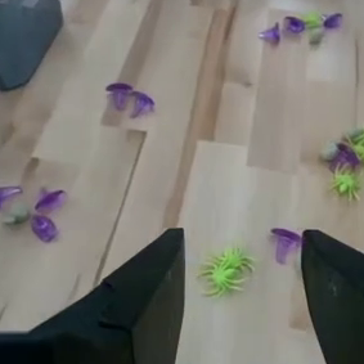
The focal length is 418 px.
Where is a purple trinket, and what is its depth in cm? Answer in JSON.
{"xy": [287, 243], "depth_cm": 30.3}
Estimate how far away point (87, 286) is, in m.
0.283
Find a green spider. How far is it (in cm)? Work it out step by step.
Position in the image: (225, 269)
Opposite edges: (201, 280), (253, 264)
Size in pixels = √((253 - 201)² + (280 - 264)²) = 54 px
Physical size ≈ 3.8 cm
Distance = focal length × physical size / size in pixels = 418 × 3.8 / 54 = 29.4 cm
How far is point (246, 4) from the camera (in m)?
0.461
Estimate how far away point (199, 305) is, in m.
0.277
